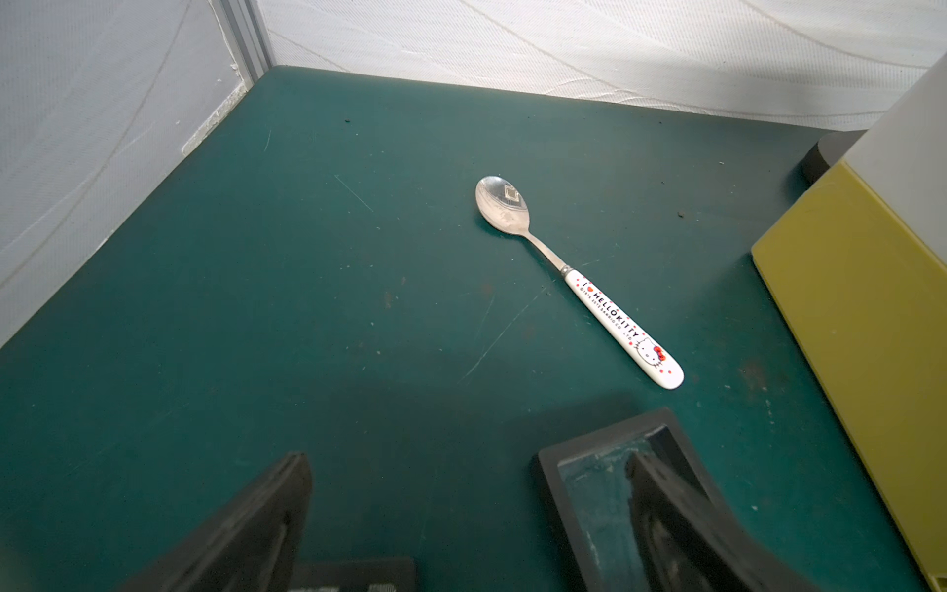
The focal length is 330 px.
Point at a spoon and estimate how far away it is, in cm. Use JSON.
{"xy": [501, 204], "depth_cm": 23.2}
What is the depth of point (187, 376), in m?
0.166
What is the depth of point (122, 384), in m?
0.162
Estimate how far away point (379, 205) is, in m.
0.245
